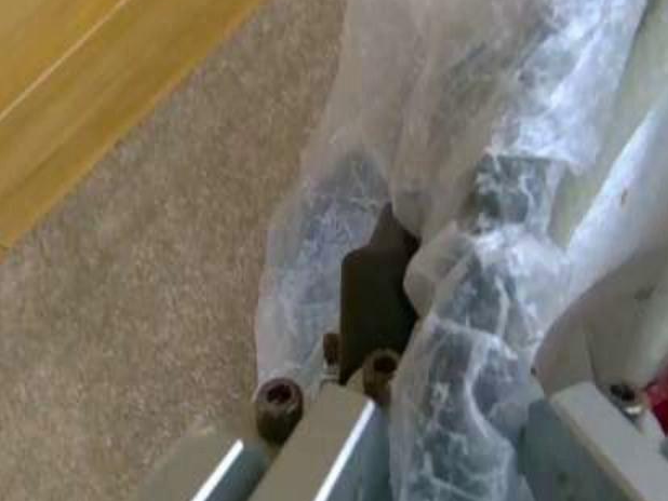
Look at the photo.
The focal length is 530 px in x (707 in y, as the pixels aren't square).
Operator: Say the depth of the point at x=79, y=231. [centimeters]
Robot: Approximately 39.7 centimeters
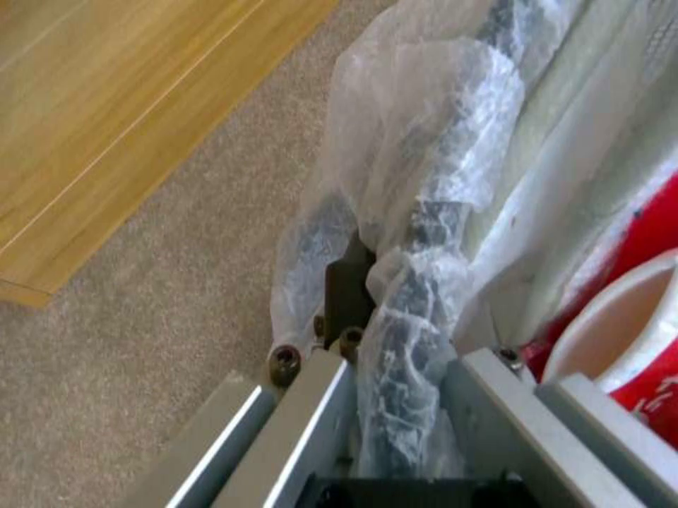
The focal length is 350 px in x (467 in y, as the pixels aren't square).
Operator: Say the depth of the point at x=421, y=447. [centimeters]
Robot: Approximately 9.0 centimeters
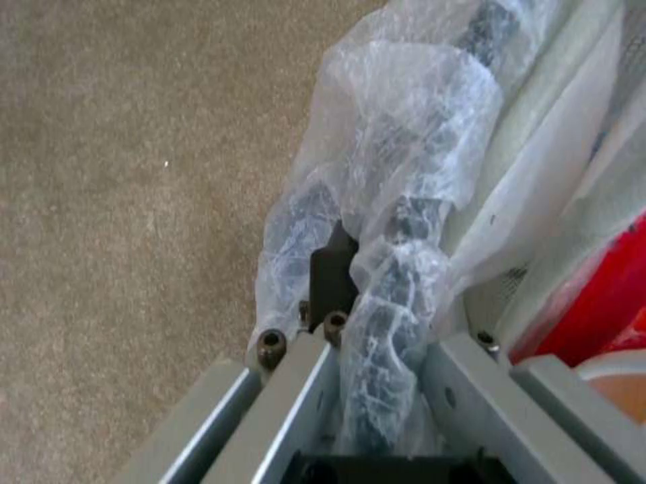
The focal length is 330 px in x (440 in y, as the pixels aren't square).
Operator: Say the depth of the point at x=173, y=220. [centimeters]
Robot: Approximately 37.6 centimeters
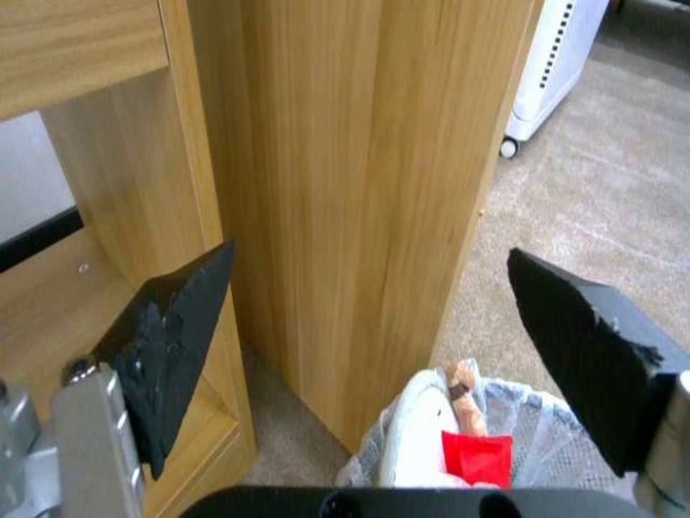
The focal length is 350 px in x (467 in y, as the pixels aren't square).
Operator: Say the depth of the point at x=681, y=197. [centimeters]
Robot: Approximately 96.3 centimeters
